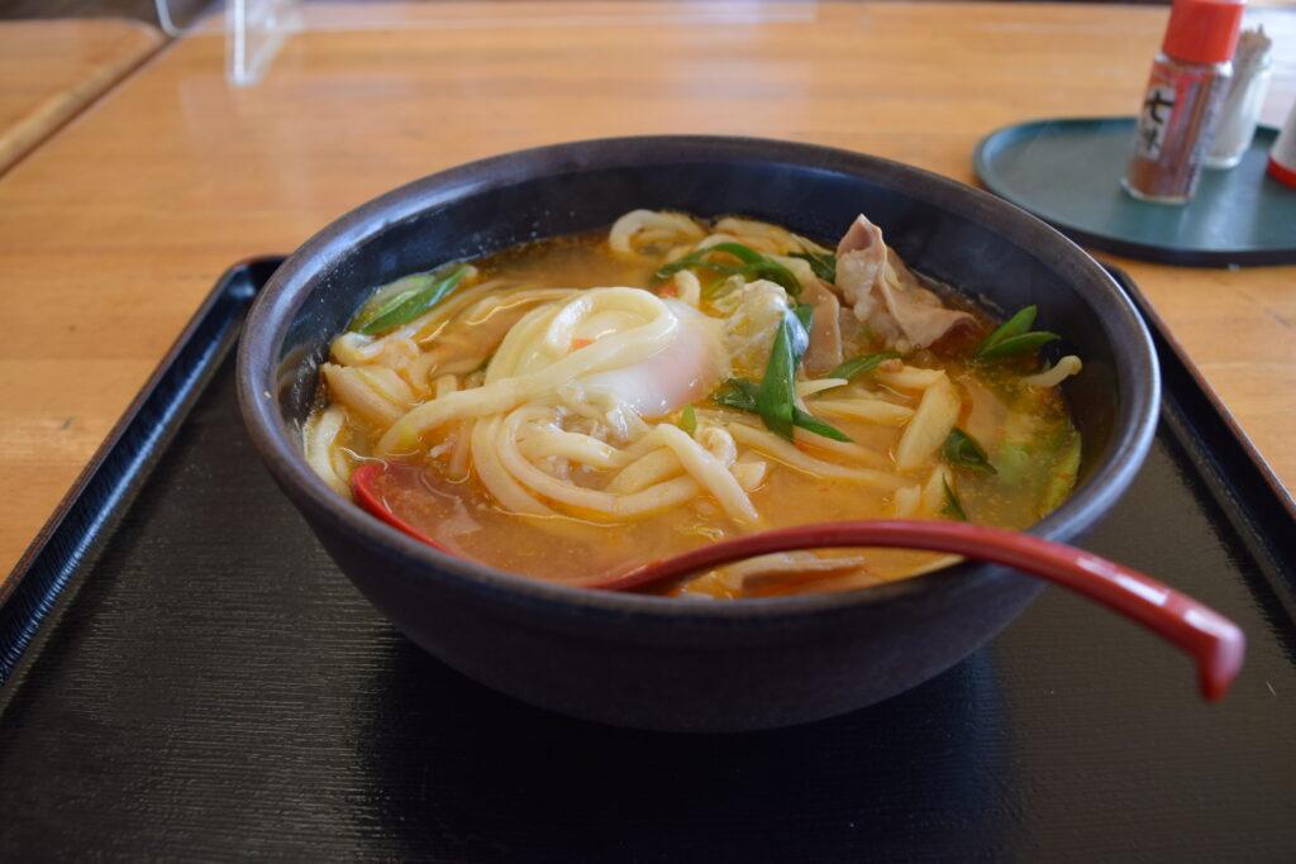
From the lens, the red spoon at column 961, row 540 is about 28.9 cm away.
